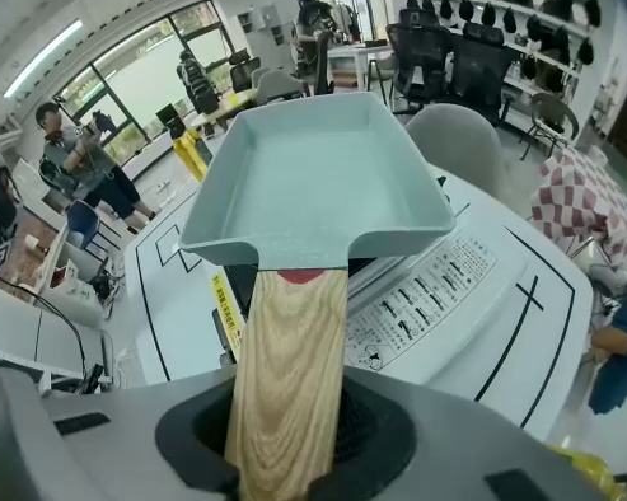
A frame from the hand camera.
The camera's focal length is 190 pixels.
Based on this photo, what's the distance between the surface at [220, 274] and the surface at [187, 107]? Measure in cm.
483.2 cm

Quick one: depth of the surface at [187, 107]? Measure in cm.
302.8 cm

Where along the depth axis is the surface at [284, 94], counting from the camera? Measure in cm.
127.5 cm

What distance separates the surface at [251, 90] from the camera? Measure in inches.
49.3 in

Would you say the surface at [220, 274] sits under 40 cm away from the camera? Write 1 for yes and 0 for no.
1

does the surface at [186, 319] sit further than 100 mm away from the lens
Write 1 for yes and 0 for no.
1

